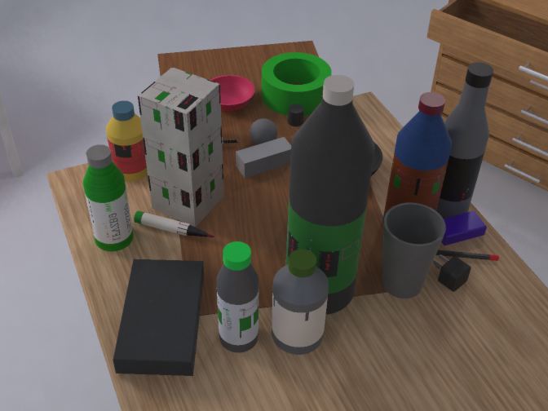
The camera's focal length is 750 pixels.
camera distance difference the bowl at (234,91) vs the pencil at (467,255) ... 10.0 in
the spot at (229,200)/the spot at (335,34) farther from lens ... The spot at (335,34)
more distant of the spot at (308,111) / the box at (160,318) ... The spot at (308,111)
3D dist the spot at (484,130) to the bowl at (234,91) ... 17.9 in
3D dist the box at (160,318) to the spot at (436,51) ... 82.4 in
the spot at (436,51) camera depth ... 107.3 in
